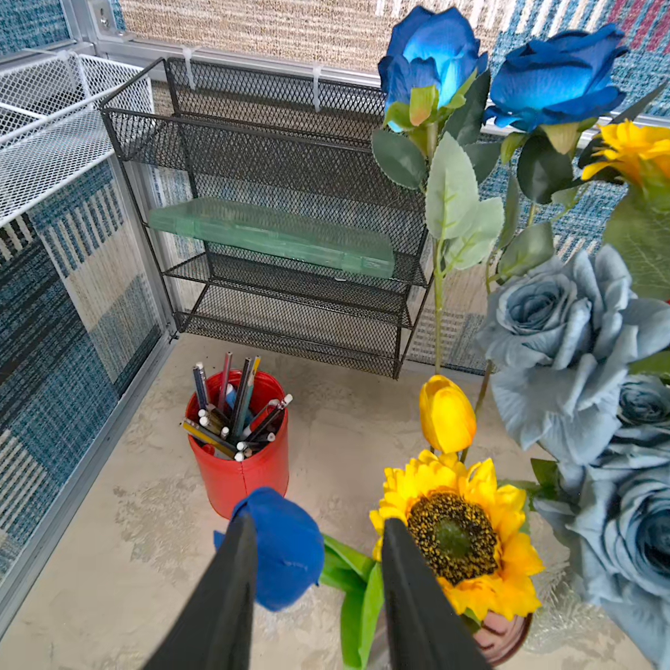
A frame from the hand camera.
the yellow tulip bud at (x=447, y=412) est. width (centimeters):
3
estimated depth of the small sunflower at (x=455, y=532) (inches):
8
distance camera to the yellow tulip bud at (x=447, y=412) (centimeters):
22
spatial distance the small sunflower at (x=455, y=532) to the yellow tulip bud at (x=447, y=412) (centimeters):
6
